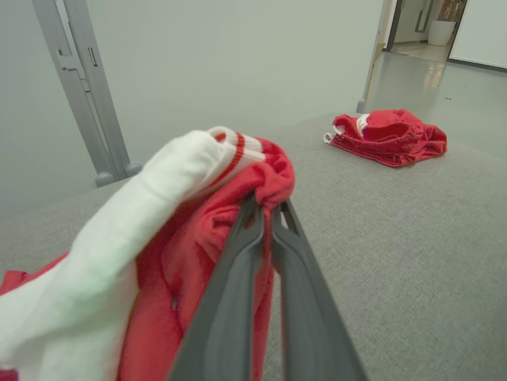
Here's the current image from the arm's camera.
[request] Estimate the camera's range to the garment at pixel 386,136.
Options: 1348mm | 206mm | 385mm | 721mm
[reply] 385mm
